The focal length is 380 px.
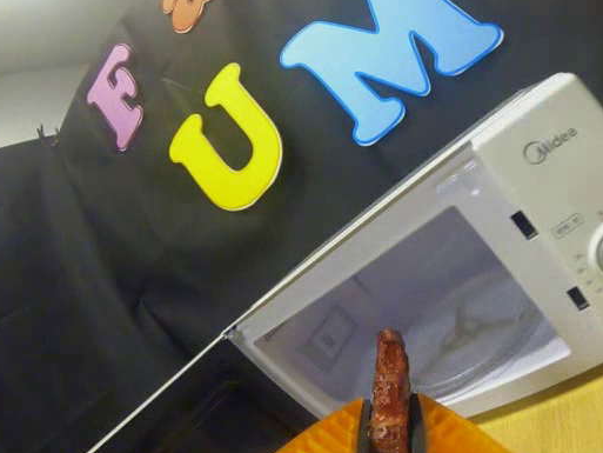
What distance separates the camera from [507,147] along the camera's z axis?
0.610 ft

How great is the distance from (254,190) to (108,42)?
863 millimetres

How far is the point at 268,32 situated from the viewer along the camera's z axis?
2.379ft

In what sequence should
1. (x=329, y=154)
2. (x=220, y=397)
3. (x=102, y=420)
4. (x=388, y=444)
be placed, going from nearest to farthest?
(x=388, y=444), (x=220, y=397), (x=329, y=154), (x=102, y=420)

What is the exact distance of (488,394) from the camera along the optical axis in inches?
10.89

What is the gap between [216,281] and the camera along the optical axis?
38.23 inches

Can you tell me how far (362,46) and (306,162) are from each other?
28.0 centimetres

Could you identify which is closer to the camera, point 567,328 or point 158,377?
point 567,328

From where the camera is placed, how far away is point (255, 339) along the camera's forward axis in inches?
13.72

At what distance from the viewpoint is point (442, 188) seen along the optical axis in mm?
217

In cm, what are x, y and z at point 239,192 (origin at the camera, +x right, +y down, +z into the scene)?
(-14.3, -8.8, 86.5)

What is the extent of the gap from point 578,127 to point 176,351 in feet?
3.75

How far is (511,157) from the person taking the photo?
0.19 metres

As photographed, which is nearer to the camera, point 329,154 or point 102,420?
point 329,154

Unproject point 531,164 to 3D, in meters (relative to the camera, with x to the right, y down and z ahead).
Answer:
(0.124, -0.042, 0.182)

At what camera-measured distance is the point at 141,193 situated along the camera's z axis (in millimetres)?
1046

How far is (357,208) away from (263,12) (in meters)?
0.54

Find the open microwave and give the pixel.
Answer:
[568, 195]
